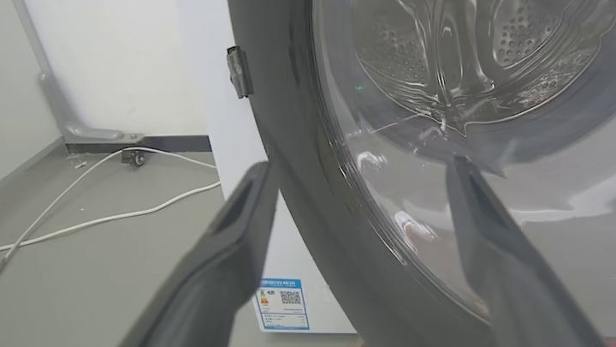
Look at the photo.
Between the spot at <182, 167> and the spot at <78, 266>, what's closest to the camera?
The spot at <78, 266> is closer.

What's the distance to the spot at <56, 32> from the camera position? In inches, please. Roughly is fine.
The depth is 44 inches.

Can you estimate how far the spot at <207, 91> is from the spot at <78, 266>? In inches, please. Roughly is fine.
Approximately 25 inches.

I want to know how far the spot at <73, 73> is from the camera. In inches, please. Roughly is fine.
About 47 inches.

